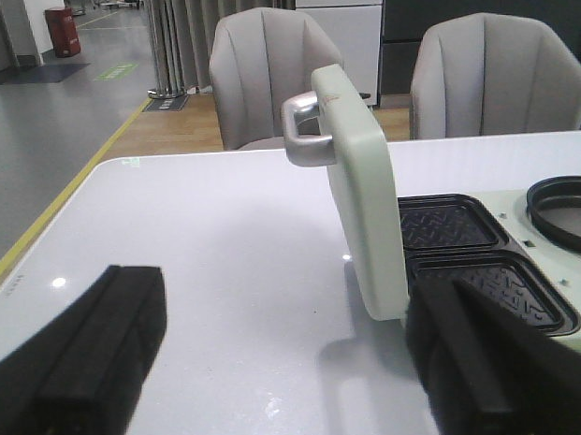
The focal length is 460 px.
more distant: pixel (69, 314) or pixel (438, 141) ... pixel (438, 141)
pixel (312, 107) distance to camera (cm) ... 43
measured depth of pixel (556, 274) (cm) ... 45
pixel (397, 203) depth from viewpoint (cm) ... 31
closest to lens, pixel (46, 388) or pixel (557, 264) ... pixel (46, 388)
